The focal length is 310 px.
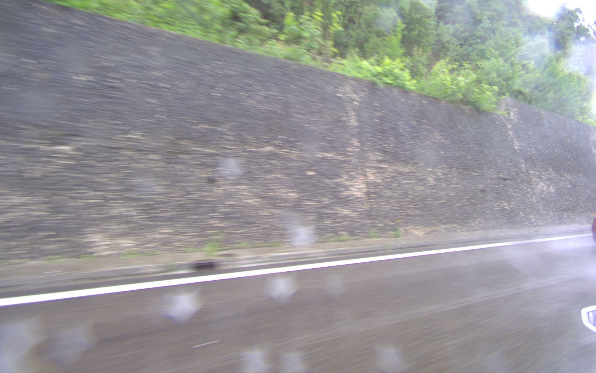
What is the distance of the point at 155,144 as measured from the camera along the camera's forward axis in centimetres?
669

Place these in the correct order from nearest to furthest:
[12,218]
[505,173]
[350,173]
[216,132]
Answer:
1. [12,218]
2. [216,132]
3. [350,173]
4. [505,173]

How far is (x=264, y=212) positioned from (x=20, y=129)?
4890mm

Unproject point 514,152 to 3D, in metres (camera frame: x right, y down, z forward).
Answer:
(10.13, -1.65, 14.46)

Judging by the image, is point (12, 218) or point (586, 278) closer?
point (12, 218)

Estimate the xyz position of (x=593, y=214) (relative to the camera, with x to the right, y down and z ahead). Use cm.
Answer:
(844, 70, 881)

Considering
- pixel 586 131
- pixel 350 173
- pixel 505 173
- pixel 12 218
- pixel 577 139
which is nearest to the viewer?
pixel 12 218

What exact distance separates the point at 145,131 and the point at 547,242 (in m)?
11.1

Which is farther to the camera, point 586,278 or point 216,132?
point 586,278

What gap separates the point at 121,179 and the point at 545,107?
71.3ft

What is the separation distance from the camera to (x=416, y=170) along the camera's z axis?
34.6 feet

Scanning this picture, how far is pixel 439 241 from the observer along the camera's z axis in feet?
29.3

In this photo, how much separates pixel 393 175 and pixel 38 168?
9010 mm

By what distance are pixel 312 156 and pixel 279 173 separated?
1.19 meters

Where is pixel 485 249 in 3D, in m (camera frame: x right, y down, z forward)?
(4.64, 1.45, 7.65)

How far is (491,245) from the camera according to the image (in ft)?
26.2

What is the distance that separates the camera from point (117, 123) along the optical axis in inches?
253

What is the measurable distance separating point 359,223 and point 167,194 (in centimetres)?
509

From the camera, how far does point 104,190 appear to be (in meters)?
6.05

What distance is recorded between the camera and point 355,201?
8.88 metres

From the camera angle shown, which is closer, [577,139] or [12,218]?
[12,218]

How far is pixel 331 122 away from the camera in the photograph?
9280mm

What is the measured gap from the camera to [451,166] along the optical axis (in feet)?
38.3
